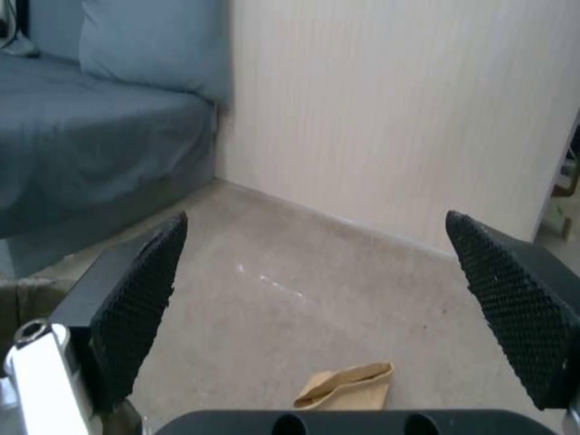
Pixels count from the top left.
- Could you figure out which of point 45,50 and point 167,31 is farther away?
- Point 45,50.
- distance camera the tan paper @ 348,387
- 55.8 centimetres.
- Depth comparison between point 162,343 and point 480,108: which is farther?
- Point 480,108.
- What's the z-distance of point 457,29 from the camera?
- 86.4 centimetres.
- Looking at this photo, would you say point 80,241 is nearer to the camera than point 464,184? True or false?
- True.
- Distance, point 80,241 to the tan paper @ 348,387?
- 76.9 centimetres.
